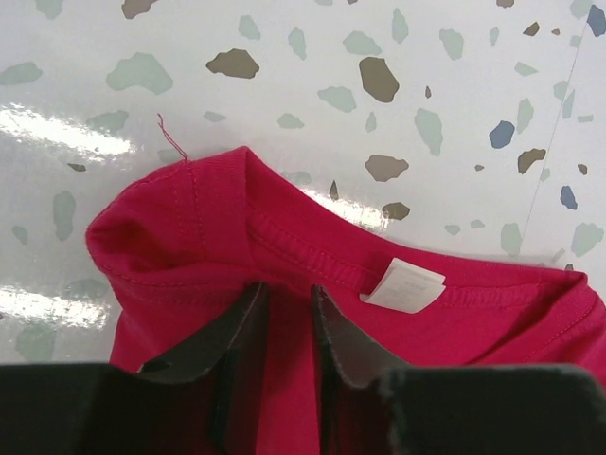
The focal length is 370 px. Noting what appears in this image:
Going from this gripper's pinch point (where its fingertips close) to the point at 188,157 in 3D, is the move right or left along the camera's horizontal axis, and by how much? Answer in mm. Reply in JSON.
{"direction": "left", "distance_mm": 38}

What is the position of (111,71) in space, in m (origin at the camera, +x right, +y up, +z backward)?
(-0.072, 0.057, -0.132)

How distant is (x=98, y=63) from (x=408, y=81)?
12.5 cm

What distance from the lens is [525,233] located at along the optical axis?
0.633 feet

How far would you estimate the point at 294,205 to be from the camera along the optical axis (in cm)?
14.8

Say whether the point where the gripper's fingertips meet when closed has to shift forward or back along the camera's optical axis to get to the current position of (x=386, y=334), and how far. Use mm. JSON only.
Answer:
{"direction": "forward", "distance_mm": 25}

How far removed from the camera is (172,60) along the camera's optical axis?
13.7 cm

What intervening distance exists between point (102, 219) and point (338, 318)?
0.08 m

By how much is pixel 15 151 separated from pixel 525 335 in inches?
9.35

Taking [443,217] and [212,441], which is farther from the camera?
[443,217]

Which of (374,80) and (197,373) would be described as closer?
(197,373)

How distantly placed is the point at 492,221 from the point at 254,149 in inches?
4.89

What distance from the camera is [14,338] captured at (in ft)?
0.44

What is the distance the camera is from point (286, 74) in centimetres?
14.9

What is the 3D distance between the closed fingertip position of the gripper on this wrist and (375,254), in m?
0.04

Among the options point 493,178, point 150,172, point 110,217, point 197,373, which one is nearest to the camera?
point 197,373

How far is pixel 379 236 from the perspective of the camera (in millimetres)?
163

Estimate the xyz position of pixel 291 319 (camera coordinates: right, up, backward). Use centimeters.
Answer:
(-0.8, -3.8, -15.6)

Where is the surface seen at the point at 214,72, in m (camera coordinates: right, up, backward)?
(-0.037, 0.061, -0.142)

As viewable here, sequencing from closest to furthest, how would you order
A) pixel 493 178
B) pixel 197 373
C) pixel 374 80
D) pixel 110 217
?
pixel 197 373, pixel 110 217, pixel 374 80, pixel 493 178

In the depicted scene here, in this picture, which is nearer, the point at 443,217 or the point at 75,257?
the point at 75,257

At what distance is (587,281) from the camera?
0.19 m

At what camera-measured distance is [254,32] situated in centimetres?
14.4

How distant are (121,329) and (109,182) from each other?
0.06 metres

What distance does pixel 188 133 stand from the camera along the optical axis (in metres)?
0.14

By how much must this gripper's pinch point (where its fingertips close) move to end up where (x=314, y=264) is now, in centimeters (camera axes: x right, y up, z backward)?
(1.1, 1.0, -0.7)

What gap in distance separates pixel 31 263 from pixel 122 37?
3.46 inches
